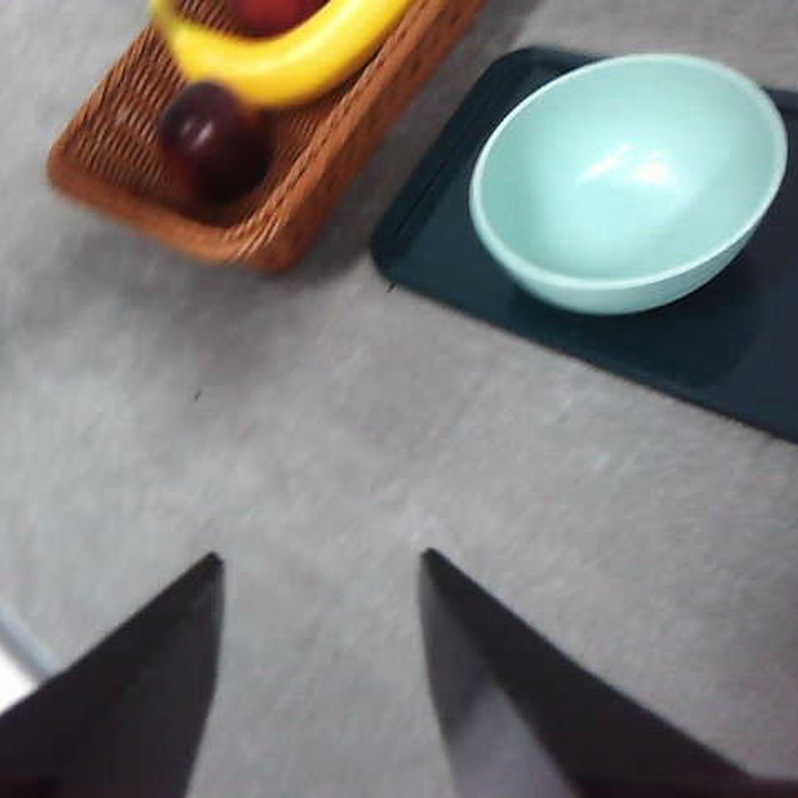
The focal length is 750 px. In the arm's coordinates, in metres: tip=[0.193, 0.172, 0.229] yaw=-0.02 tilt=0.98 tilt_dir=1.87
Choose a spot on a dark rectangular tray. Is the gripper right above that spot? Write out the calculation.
Dark rectangular tray: at (745, 348)
Spot straight below the gripper: (544, 734)
Offset right in the picture ≈ 0.103 m
Offset up in the picture ≈ 0.143 m
Picture right, in the arm's axes = (cos(yaw), sin(yaw)) = (cos(-0.02), sin(-0.02)) = (1.000, -0.020)
Picture up, in the arm's axes = (-sin(yaw), cos(yaw)) = (0.020, 1.000)
Move = offset right × picture right + offset up × picture up = 0.103 × (1.000, -0.020) + 0.143 × (0.020, 1.000) = (0.106, 0.141) m
Target = tip + move = (0.193, 0.172) + (0.106, 0.141) = (0.299, 0.313) m
Length of the move = √(0.106² + 0.141²) = 0.176 m
Lined up (within 0.02 m)? 0.176 ≥ 0.02, so no
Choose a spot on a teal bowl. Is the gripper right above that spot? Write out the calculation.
Teal bowl: at (630, 175)
Spot straight below the gripper: (544, 734)
Offset right in the picture ≈ 0.078 m
Offset up in the picture ≈ 0.241 m
Picture right, in the arm's axes = (cos(yaw), sin(yaw)) = (cos(-0.02), sin(-0.02)) = (1.000, -0.020)
Picture up, in the arm's axes = (-sin(yaw), cos(yaw)) = (0.020, 1.000)
Move = offset right × picture right + offset up × picture up = 0.078 × (1.000, -0.020) + 0.241 × (0.020, 1.000) = (0.083, 0.239) m
Target = tip + move = (0.193, 0.172) + (0.083, 0.239) = (0.276, 0.411) m
Length of the move = √(0.083² + 0.239²) = 0.253 m
Lined up (within 0.02 m)? 0.253 ≥ 0.02, so no
